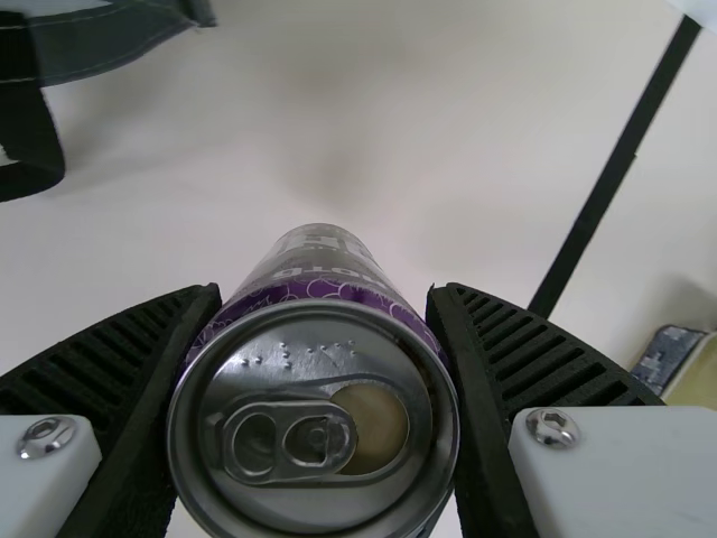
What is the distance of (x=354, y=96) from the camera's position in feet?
1.061

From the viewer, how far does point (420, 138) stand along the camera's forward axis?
329 mm

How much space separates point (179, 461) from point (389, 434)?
0.128 ft

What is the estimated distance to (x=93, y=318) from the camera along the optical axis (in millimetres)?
312

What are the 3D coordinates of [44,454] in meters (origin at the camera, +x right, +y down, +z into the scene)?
(-0.044, 0.026, 0.060)

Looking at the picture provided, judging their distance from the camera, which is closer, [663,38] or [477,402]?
[477,402]

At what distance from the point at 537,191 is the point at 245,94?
0.230m

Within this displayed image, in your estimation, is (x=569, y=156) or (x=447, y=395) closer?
(x=447, y=395)

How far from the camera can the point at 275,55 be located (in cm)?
31.7

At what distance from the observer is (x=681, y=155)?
34.8 cm

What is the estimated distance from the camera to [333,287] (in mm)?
86

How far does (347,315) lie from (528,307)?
29.0 cm

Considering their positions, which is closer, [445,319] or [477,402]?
[477,402]

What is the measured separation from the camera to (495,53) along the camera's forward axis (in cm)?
33.1

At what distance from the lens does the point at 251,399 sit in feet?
0.264

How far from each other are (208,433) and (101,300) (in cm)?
27.8

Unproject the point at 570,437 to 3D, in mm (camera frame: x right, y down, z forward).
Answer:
(30, 24, 62)
